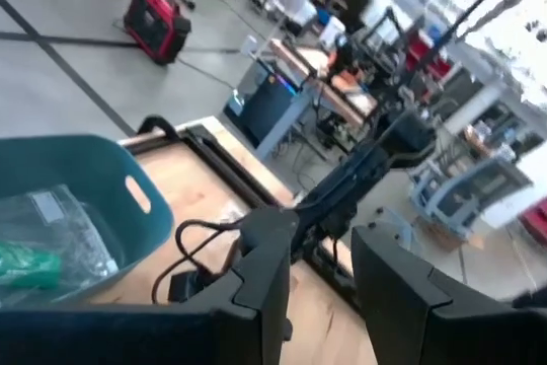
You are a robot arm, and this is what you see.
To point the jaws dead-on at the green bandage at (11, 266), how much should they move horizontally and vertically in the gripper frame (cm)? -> 31.5 cm to the left / 15.1 cm down
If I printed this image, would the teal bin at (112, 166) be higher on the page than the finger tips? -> yes
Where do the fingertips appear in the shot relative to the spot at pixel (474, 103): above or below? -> below
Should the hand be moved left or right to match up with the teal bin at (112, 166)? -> left
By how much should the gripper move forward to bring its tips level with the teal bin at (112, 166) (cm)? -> roughly 34.9 cm
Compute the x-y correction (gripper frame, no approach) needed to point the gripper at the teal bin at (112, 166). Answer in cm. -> 25.9 cm to the left / 7.8 cm down
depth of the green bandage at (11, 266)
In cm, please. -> roughly 35.9 cm
